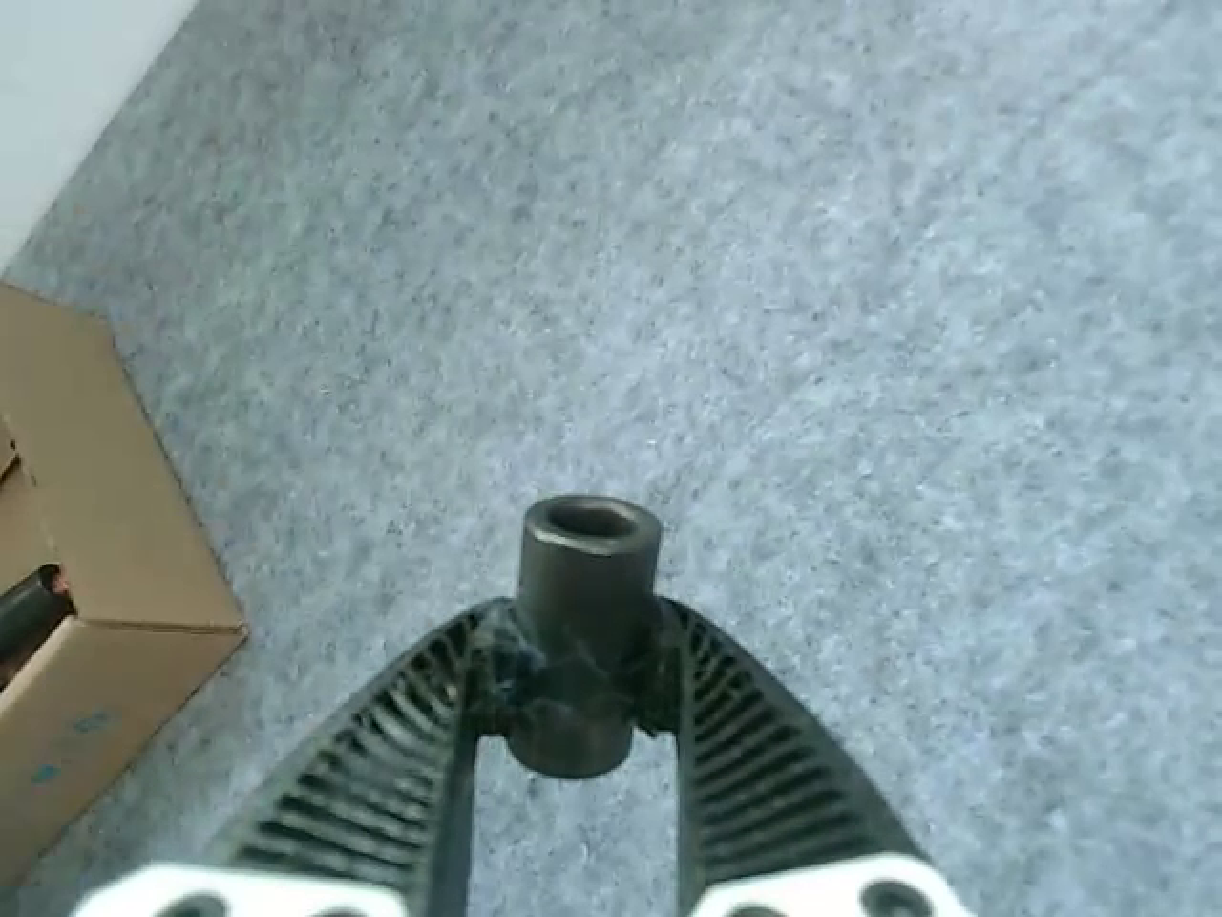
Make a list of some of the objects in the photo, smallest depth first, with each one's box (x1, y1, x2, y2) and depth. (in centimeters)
- brown cardboard box: [0, 285, 244, 886], 24.7 cm
- black cylindrical part: [0, 565, 71, 667], 27.4 cm

